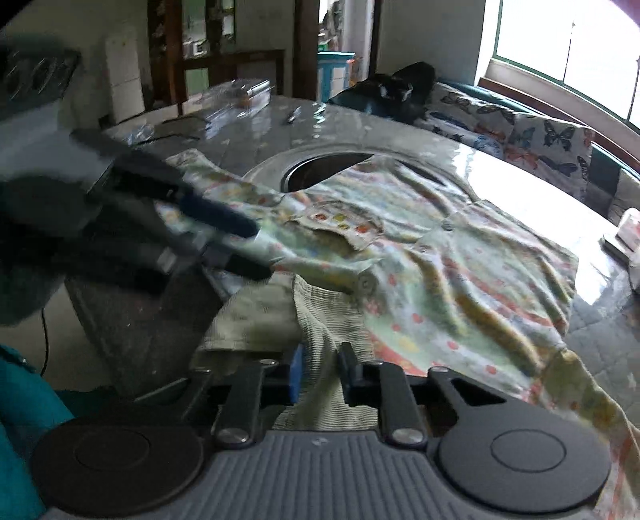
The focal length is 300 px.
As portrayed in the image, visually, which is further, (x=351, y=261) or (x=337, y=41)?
(x=337, y=41)

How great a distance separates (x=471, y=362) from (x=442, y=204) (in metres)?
0.227

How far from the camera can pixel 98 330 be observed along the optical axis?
0.194 m

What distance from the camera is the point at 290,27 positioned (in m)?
2.007

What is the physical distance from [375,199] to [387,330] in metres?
0.199

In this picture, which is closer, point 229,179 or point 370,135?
point 229,179

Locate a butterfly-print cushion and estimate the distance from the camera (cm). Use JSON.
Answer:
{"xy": [540, 140], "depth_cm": 129.3}

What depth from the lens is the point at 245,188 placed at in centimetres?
33.4

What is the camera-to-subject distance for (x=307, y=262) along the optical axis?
0.726 ft

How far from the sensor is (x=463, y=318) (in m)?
0.216

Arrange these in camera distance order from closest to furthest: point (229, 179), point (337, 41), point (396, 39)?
point (229, 179) → point (396, 39) → point (337, 41)

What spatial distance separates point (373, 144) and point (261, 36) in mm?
2835

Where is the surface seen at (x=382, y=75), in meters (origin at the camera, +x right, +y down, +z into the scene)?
(0.373, -1.212, 1.445)

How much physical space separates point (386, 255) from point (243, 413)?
0.729 feet

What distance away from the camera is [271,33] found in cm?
212.6

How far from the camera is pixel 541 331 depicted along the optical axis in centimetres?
19.9

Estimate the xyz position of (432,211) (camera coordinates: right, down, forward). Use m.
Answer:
(0.136, -0.080, 0.336)

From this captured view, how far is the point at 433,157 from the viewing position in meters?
0.467

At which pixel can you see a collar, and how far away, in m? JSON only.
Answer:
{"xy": [344, 224], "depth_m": 0.300}

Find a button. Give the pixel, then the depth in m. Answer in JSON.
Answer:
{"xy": [365, 283], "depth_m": 0.212}
